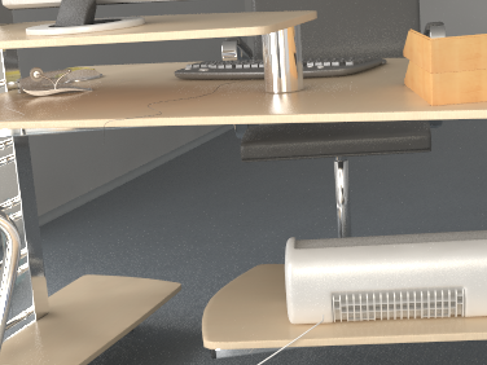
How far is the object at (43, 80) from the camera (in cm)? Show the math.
Opposite edges: (18, 89), (73, 89)
Physical size ≈ 13.2 cm
Size in pixels = 73 - 18 = 55 px
Focal length ≈ 1150 px
Distance = focal length × physical size / size in pixels = 1150 × 13.2 / 55 = 276.0 cm
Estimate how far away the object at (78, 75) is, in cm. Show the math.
Opposite edges: (59, 79), (102, 74)
Physical size ≈ 11.2 cm
Size in pixels = √((102 - 59)² + (79 - 74)²) = 43 px
Distance = focal length × physical size / size in pixels = 1150 × 11.2 / 43 = 299.5 cm
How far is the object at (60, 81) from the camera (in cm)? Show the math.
Opposite edges: (18, 81), (102, 78)
Physical size ≈ 19.3 cm
Size in pixels = √((102 - 18)² + (81 - 78)²) = 84 px
Distance = focal length × physical size / size in pixels = 1150 × 19.3 / 84 = 264.2 cm
